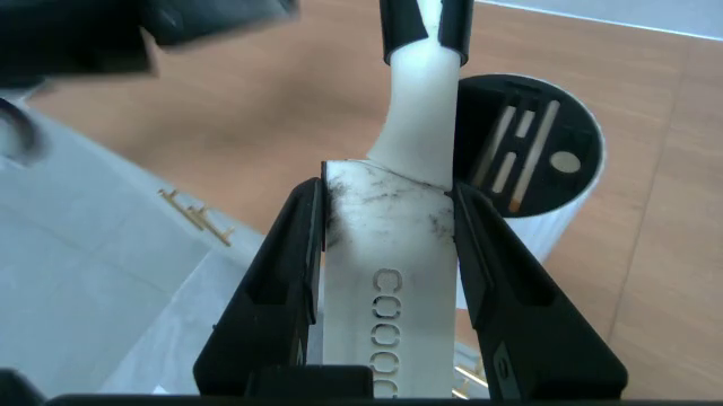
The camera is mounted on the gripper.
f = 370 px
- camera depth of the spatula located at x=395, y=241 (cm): 13.3
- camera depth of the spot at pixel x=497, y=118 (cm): 30.1
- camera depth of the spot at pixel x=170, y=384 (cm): 131.8
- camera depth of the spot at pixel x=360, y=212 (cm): 13.4
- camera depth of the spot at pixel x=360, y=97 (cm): 65.3
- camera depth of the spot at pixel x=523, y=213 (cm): 25.8
